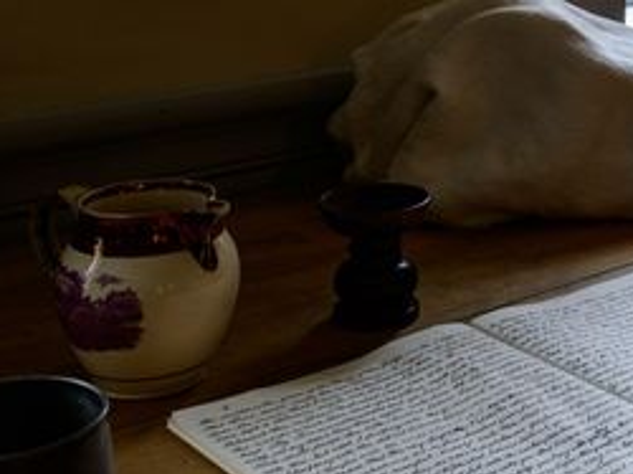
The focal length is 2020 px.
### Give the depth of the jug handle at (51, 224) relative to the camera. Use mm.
1296 mm

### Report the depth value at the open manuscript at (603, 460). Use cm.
116.1 cm

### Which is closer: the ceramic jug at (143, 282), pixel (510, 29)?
the ceramic jug at (143, 282)

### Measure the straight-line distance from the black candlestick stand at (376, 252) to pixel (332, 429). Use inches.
7.8 in

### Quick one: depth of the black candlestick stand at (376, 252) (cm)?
135.9 cm

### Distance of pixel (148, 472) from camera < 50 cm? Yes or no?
no

